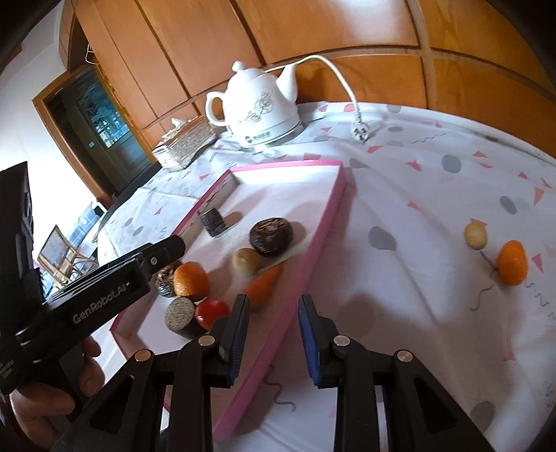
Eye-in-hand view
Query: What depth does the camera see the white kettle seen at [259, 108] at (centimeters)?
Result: Around 33.5 centimeters
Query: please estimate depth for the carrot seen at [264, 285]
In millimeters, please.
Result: Around 175 millimeters
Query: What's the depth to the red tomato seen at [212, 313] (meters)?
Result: Around 0.161 meters
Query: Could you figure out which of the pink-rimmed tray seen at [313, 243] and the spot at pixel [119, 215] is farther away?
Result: The spot at pixel [119, 215]
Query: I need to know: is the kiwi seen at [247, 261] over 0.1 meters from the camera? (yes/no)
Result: Yes
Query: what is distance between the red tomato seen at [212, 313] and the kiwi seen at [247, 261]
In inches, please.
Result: Around 2.3 inches
